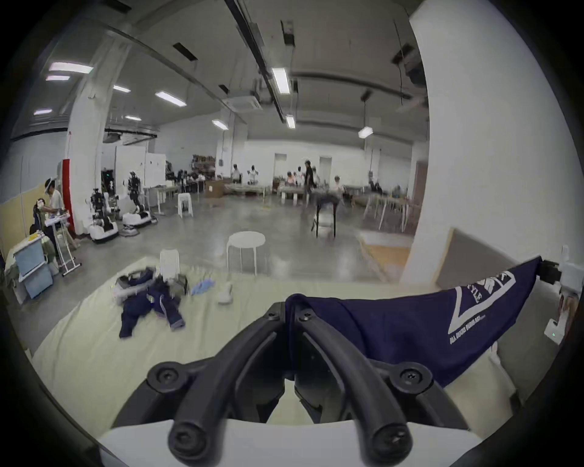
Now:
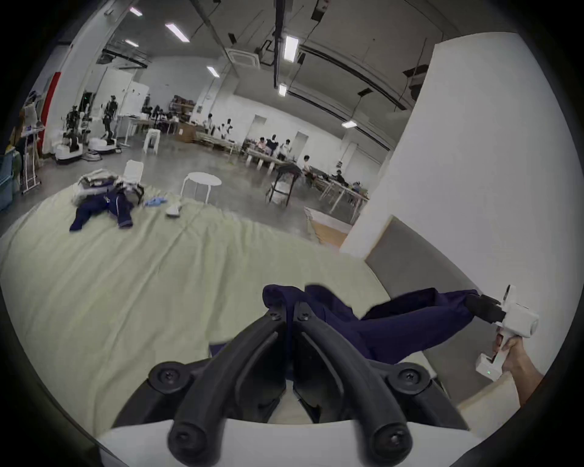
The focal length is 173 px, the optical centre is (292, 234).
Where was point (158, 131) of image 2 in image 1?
[188, 195]
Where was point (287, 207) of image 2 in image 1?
[335, 237]
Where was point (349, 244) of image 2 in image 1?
[413, 266]
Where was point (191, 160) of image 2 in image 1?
[227, 212]
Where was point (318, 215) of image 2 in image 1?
[369, 235]
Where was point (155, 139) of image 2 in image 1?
[187, 202]
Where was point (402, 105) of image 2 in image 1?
[407, 94]
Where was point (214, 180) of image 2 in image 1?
[257, 237]
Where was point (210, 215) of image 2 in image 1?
[263, 290]
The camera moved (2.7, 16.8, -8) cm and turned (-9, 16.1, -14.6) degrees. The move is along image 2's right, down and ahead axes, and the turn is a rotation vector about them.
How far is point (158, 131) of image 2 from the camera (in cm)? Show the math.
Same point in image 1: (188, 195)
Lens distortion: too large to triangulate
Depth by eye ≈ 264.0 cm
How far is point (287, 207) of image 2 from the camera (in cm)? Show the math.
Same point in image 1: (335, 237)
Lens distortion: small
With the camera's turn undone = (335, 237) rotated by (9, -16.1, 14.6) degrees = (287, 215)
Shift in y = 215 - 207 = 8 px, too small to triangulate
Depth by eye ≈ 328.1 cm
